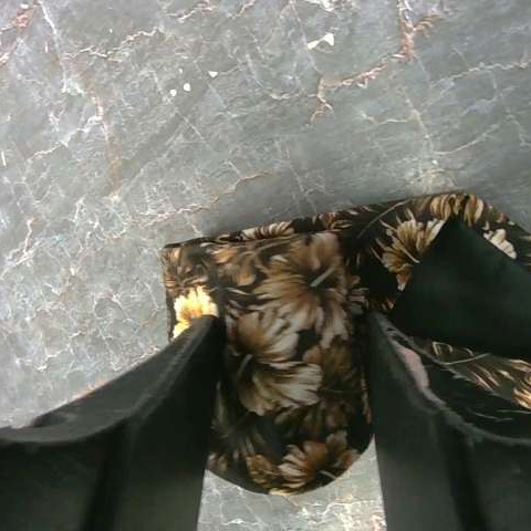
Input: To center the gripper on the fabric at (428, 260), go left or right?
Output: right
